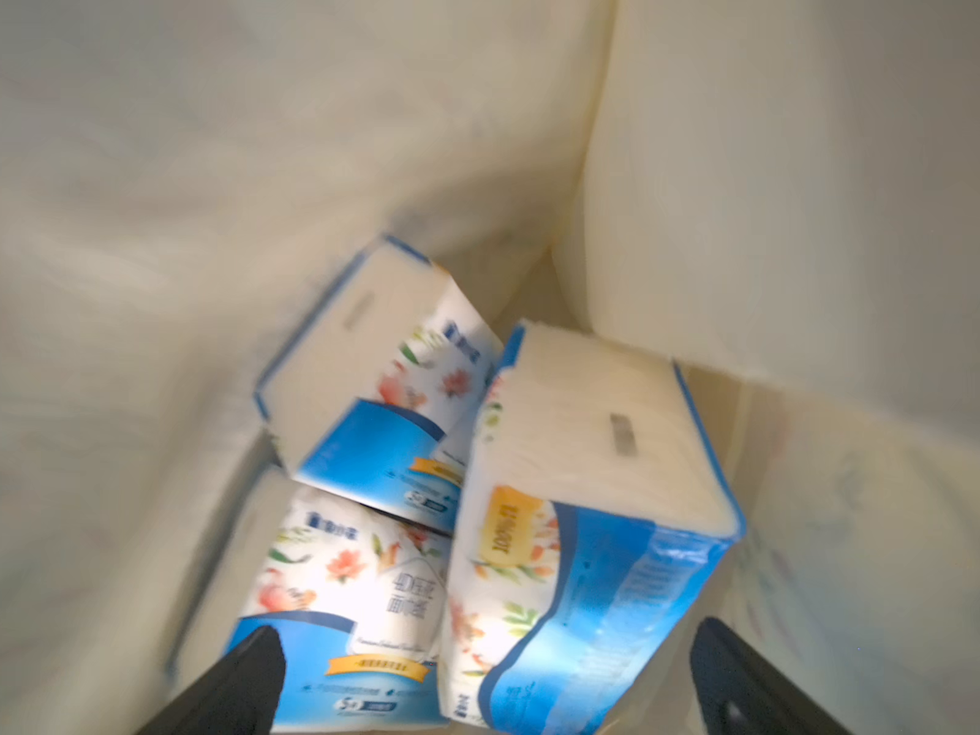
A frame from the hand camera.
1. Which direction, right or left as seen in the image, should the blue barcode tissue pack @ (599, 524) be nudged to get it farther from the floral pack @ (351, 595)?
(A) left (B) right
B
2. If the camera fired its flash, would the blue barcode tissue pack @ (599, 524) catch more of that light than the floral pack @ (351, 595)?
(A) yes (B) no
A
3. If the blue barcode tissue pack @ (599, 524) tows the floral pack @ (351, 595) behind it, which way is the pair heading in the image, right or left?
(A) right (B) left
A
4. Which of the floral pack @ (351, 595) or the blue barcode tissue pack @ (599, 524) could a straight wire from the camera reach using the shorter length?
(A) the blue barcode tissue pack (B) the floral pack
A
